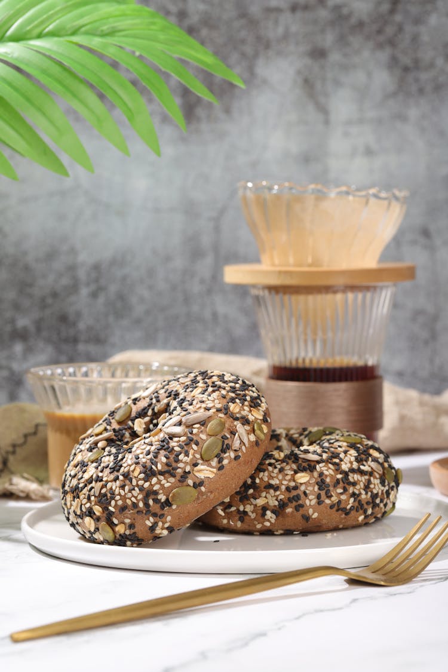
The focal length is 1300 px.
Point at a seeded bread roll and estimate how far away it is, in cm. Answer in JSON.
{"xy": [163, 457], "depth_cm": 60.2}
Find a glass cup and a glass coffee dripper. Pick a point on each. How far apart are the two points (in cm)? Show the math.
Glass cup: pixel (85, 399), depth ≈ 73.5 cm
Glass coffee dripper: pixel (321, 295), depth ≈ 80.5 cm
Difference in the image plane ≈ 15.1 cm
Depth difference = 80.5 - 73.5 = 7.0 cm
Straight-line distance = sqrt(difference in the image plane^2 + depth difference^2) = sqrt(15.1^2 + 7.0^2) = 16.6 cm
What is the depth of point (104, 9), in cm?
71.1
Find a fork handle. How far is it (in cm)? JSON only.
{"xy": [174, 603], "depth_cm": 52.9}
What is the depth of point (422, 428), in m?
0.901
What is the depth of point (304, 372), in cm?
80.5
